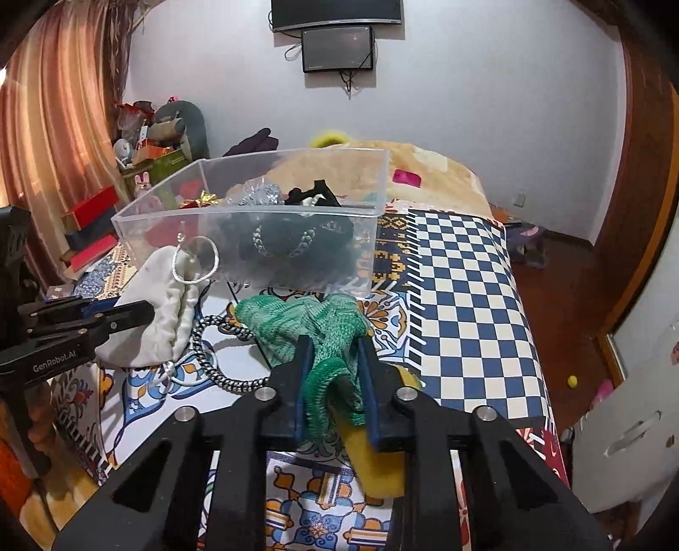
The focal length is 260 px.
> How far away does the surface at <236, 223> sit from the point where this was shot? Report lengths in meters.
0.167 meters
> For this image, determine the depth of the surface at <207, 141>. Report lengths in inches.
60.4 inches
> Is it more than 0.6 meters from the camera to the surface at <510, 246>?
Yes
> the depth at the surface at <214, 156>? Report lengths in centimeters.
160.4 centimeters
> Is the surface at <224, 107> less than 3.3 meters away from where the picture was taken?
Yes
